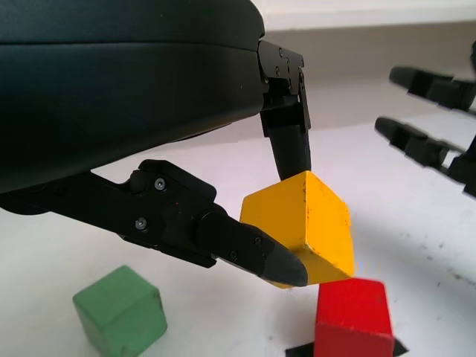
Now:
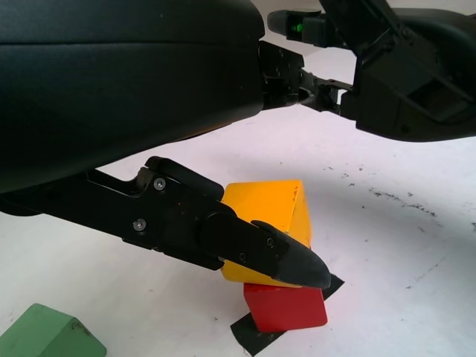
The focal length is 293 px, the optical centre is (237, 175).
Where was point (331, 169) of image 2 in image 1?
[408, 237]
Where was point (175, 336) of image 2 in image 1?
[231, 340]
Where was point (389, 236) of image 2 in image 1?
[467, 323]
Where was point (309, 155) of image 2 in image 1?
[386, 217]
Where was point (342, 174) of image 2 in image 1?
[420, 245]
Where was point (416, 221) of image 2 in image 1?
out of view
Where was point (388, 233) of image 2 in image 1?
[466, 319]
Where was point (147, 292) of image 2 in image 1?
[210, 292]
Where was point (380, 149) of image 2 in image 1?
[465, 233]
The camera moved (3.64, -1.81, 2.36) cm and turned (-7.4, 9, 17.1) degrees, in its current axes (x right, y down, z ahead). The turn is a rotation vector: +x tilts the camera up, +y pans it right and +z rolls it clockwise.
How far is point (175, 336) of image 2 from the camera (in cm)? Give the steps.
Match in image 1: (231, 340)
Lens distortion: small
With the camera's turn undone = (231, 340) rotated by (7.4, -9, -17.1) degrees = (228, 296)
Shift in x = 228 - 175 = 53 px
Pixels from centre = 228 - 237 = -9 px
Depth = (focal length * move right - pixels from centre * move ahead) / shift = (293 * 3.64 - (-9) * 2.36) / 53 = (1066.52 - (-21.24)) / 53 = 1087.76 / 53 = 20.5 cm
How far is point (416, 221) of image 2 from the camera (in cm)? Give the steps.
Match in image 1: out of view, so can't triangulate
Estimated depth ≈ 23.5 cm
